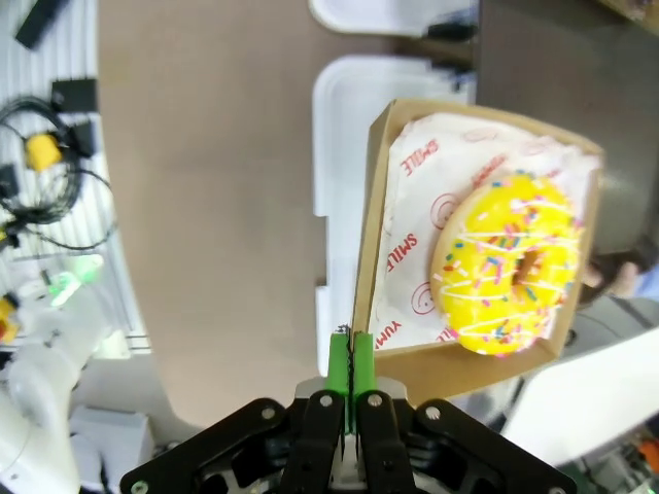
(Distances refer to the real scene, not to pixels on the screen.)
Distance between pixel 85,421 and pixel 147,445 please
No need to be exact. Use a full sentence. The actual distance between pixel 85,421 and pixel 147,445 is close to 0.4 meters.
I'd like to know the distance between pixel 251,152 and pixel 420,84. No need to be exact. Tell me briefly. As the crow flies, pixel 251,152 to pixel 420,84 is 0.2 meters.
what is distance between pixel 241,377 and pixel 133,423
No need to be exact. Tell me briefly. From pixel 241,377 to pixel 133,423 it is 1.6 meters.
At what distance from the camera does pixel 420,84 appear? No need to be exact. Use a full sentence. The estimated depth of pixel 420,84 from the camera is 0.4 meters.
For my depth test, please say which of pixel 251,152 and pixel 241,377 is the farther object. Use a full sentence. From the camera's viewpoint, the farther of pixel 251,152 and pixel 241,377 is pixel 241,377.
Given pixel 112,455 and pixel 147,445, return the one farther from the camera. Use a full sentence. Between pixel 147,445 and pixel 112,455, the one that lies farther from the camera is pixel 147,445.
